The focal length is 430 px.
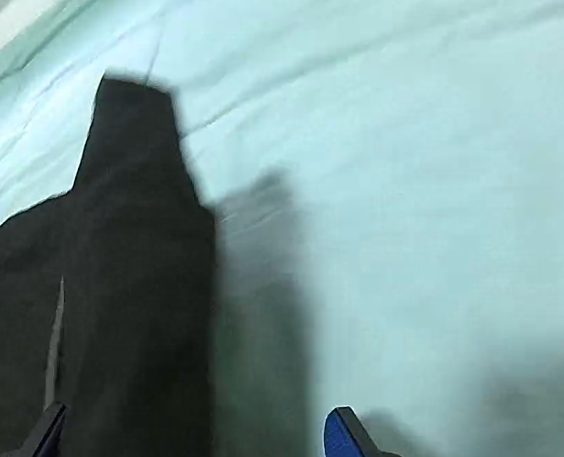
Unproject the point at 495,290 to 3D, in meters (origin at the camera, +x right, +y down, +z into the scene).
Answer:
(0.099, 0.023, 0.178)

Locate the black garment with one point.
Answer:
(94,284)

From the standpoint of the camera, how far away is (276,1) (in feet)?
1.514

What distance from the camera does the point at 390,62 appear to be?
1.008ft

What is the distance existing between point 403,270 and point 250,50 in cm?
30.6

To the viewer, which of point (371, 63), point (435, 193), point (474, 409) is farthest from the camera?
point (371, 63)

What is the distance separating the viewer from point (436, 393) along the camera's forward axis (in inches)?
6.35

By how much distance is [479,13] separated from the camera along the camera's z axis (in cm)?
30.2

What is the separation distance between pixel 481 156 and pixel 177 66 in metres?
0.372

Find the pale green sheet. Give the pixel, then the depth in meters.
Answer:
(445,153), 0.236 meters

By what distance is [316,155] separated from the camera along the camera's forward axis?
0.914ft

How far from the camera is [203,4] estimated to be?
0.561m

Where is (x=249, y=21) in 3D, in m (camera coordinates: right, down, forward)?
(-0.027, -0.246, 0.461)

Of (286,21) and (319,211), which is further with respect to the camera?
(286,21)

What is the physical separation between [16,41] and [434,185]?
1.045 metres

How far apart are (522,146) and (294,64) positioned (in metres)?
0.214

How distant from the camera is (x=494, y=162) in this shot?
21.9 centimetres

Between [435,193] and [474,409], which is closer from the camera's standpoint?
[474,409]

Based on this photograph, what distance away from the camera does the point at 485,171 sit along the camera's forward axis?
21.8cm
